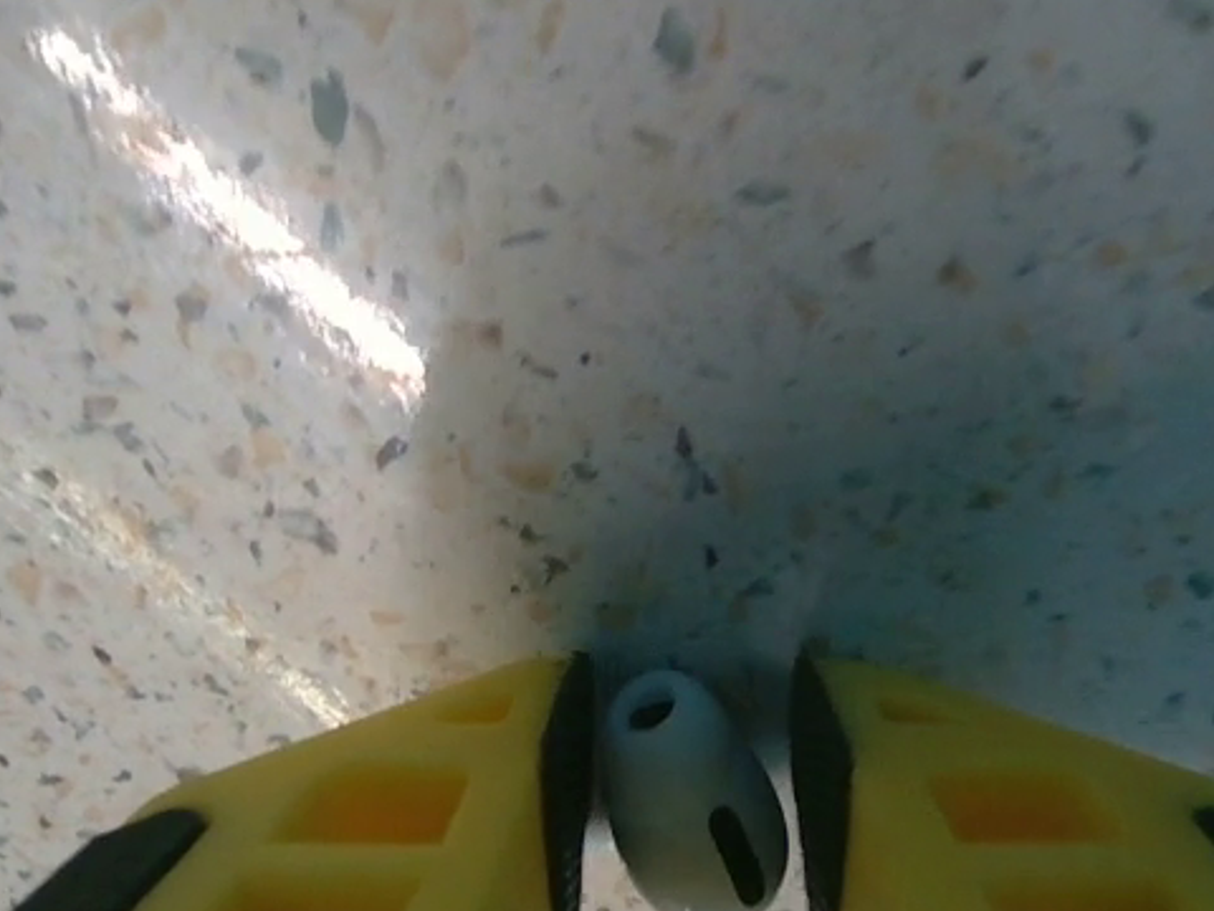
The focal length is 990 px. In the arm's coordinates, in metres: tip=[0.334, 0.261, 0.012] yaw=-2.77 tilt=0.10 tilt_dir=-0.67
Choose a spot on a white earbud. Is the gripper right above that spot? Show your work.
White earbud: pixel (691, 805)
Spot straight below the gripper: (691, 704)
Error right in the image ≈ 0.000 m
Error up in the image ≈ 0.000 m
Image right, in the arm's axes = (cos(yaw), sin(yaw)) = (cos(-2.77), sin(-2.77)) = (-0.932, -0.363)
Image up, in the arm's axes = (-sin(yaw), cos(yaw)) = (0.363, -0.932)
Move = error right × image right + error up × image up = 0.000 × (-0.932, -0.363) + 0.000 × (0.363, -0.932) = (0.000, 0.000) m
Target = tip + move = (0.334, 0.261) + (0.000, 0.000) = (0.334, 0.261) m
Distance to move = √(0.000² + 0.000²) = 0.000 m
Lined up (within 0.02 m)? 0.000 < 0.02, so yes
